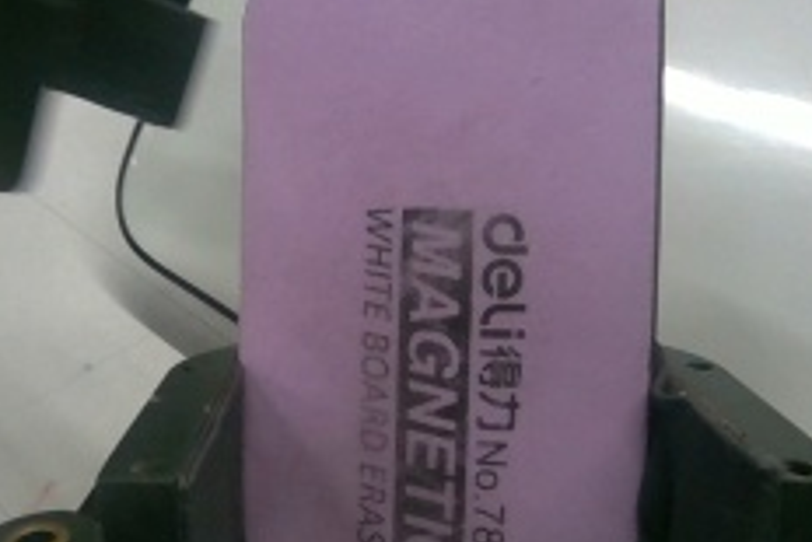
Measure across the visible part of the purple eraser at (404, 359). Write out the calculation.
Actual span ≈ 4.3 cm
Opposite edges: (244, 357), (647, 363)
Span in the image = √((647 - 244)² + (363 - 357)²) = 403 px
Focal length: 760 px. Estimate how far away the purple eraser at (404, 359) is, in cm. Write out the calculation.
Depth = focal length × actual span / span in the image = 760 × 4.3 / 403 = 8.1 cm
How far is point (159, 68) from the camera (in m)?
0.152
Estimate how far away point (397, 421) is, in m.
0.083
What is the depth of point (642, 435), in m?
0.081
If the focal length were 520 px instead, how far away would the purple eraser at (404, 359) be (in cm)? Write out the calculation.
Depth = focal length × actual span / span in the image = 520 × 4.3 / 403 = 5.5 cm
